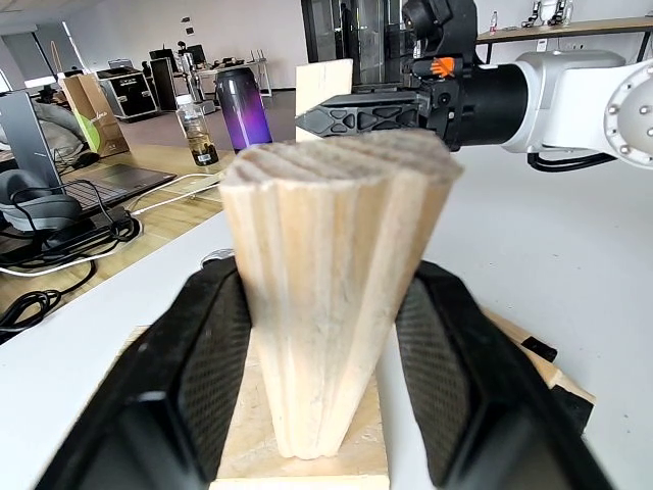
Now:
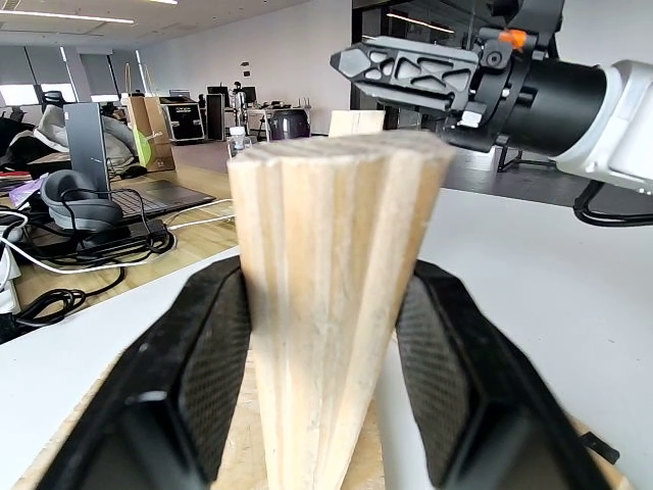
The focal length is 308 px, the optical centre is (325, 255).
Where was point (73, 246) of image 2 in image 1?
[38, 247]
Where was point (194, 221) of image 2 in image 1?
[157, 202]
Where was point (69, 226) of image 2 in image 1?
[29, 227]
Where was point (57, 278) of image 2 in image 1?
[29, 281]
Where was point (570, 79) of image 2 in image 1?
moved
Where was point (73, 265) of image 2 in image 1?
[42, 267]
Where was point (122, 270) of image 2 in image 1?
[93, 263]
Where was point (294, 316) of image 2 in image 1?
moved
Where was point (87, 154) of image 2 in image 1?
[29, 150]
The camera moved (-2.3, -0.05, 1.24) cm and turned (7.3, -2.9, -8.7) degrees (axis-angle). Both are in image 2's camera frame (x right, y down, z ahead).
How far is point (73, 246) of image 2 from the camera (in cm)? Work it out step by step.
Match in image 1: (38, 247)
Lens distortion: small
With the camera's turn undone = (38, 247) rotated by (-7.3, 2.9, 8.7) degrees = (68, 245)
Disparity in x = 68 − 73 = -5 px, too small to triangulate
Estimated depth ≈ 56.9 cm
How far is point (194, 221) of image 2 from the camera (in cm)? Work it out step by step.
Match in image 1: (157, 202)
Lens distortion: small
With the camera's turn undone = (157, 202) rotated by (-7.3, 2.9, 8.7) degrees = (186, 220)
Disparity in x = 186 − 194 = -8 px, too small to triangulate
Estimated depth ≈ 71.4 cm
